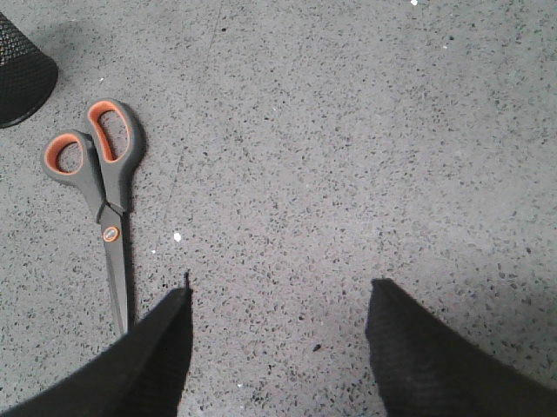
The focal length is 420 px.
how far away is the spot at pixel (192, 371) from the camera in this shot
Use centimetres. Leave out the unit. 23.6
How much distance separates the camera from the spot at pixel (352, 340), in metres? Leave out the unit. 0.222
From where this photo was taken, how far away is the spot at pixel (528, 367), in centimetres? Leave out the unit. 19.8
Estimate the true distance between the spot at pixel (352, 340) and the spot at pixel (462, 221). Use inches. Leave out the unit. 3.5
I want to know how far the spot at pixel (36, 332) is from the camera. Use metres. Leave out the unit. 0.273
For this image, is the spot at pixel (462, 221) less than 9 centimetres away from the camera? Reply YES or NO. NO.
